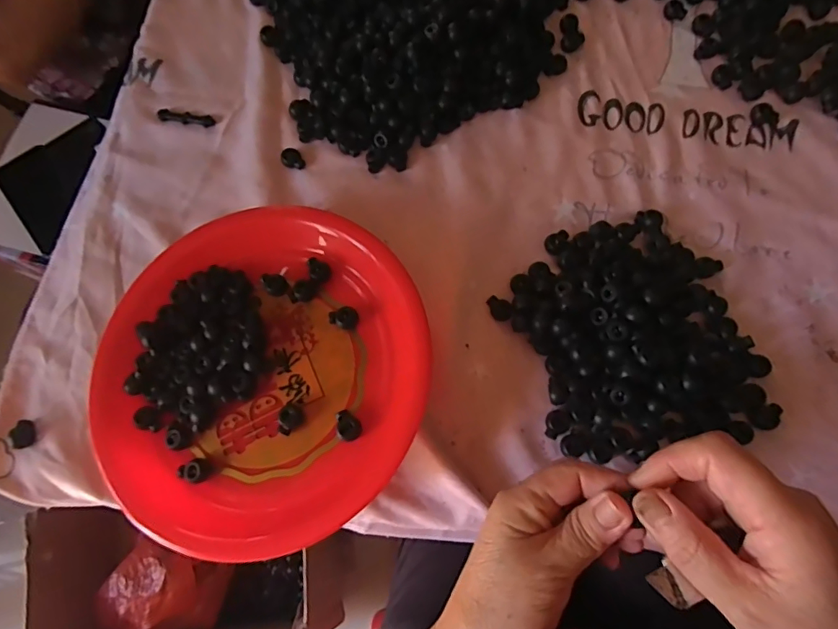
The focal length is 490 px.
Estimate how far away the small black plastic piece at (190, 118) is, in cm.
48.1
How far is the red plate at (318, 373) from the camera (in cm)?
38.7
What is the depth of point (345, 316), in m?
0.380
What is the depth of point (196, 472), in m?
0.362
